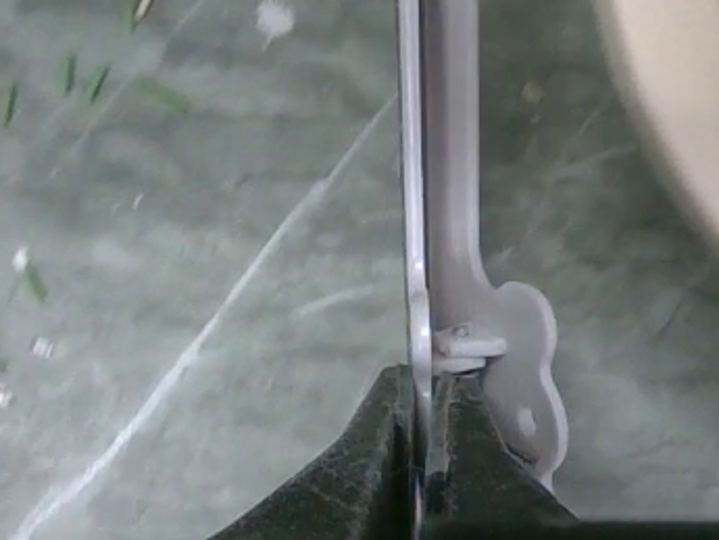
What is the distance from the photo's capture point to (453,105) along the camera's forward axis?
173 millimetres

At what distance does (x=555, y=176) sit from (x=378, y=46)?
1.75 inches

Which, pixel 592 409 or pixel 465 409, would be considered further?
pixel 592 409

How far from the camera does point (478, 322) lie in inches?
6.71

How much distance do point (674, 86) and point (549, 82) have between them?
82 mm

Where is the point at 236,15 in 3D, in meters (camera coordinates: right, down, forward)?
(-0.023, -0.049, 0.180)

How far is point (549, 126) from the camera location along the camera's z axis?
0.184m

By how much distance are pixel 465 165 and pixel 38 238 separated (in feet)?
0.278

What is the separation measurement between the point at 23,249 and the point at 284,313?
0.052 m

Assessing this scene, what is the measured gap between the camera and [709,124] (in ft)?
0.336

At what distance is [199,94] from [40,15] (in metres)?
0.032

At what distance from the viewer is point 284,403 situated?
191 mm

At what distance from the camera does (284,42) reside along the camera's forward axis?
0.181 meters

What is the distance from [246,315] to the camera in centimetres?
18.9

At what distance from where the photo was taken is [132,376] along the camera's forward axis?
19.0 centimetres

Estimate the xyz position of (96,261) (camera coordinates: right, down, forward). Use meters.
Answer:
(-0.051, -0.002, 0.186)

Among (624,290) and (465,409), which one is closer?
(465,409)

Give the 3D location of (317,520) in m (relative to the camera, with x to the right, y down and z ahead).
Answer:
(-0.004, 0.024, 0.089)

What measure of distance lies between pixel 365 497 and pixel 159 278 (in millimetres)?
103

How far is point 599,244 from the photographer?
7.39 inches

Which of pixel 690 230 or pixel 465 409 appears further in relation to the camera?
pixel 690 230
